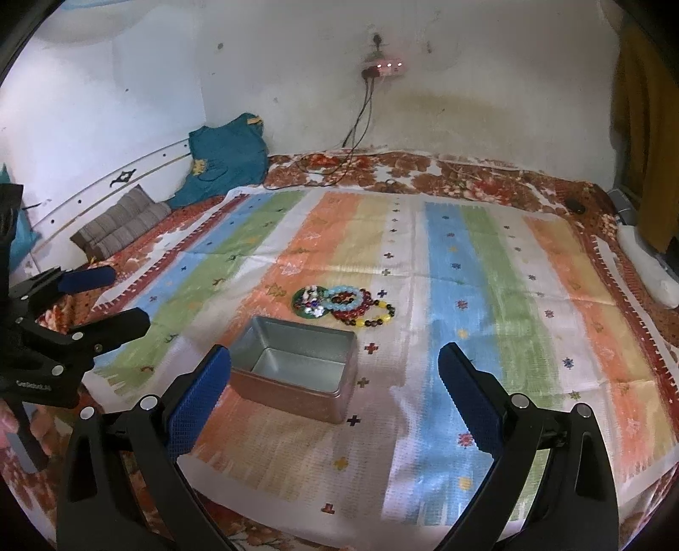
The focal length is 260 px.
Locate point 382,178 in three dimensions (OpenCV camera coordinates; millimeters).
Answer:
(160, -366, 905)

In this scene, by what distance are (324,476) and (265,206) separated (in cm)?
74.8

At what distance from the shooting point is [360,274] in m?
0.490

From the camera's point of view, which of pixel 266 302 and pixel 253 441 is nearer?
pixel 253 441

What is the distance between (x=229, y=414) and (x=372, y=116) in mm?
1122

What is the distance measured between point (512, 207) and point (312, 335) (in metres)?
0.802

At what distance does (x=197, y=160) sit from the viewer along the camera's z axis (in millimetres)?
1033

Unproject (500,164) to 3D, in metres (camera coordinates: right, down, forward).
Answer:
(0.680, -0.477, 0.868)

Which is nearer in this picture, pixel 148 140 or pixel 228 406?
pixel 228 406

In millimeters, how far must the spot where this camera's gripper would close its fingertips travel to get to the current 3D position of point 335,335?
186

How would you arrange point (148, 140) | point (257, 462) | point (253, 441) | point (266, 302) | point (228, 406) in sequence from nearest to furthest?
point (257, 462), point (253, 441), point (228, 406), point (266, 302), point (148, 140)

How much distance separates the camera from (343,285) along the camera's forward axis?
1.486ft

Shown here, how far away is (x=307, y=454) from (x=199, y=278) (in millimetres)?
432

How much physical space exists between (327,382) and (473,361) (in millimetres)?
207

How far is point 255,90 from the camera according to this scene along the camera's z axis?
3.273 feet

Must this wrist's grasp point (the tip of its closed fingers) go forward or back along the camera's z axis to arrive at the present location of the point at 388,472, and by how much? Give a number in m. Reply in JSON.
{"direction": "forward", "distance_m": 0.079}

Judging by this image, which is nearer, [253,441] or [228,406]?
[253,441]

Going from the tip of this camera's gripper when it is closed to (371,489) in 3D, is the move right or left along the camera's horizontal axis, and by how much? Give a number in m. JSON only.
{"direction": "right", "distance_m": 0.031}

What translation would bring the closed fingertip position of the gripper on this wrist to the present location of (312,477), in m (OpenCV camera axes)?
(-0.029, 0.170, 0.082)

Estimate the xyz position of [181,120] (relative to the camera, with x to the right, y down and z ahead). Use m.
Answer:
(-0.812, -0.812, 0.984)

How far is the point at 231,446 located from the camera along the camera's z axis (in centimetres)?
23.5

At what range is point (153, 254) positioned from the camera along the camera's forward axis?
2.023 feet

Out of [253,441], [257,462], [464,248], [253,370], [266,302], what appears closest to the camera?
[257,462]

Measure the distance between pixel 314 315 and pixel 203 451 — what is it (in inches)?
10.51

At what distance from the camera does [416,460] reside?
218mm

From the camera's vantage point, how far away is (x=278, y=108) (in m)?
1.032

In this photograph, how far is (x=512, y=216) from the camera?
67.6 cm
